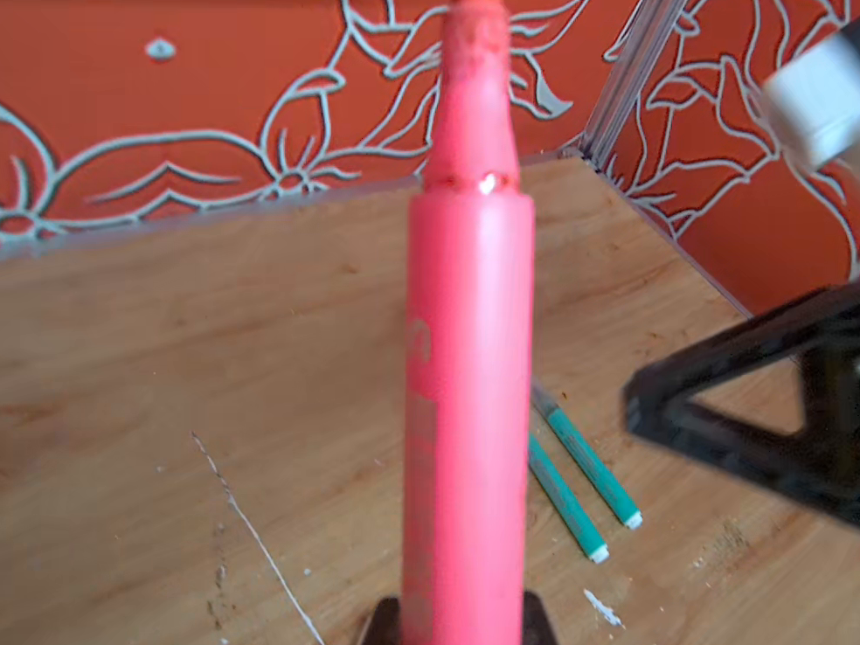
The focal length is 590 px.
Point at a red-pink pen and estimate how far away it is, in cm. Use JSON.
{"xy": [470, 211], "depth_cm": 6.2}
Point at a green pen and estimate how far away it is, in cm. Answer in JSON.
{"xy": [610, 492], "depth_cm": 44.1}
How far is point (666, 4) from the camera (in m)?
0.724
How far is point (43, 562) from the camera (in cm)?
32.1
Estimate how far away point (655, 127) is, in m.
0.790
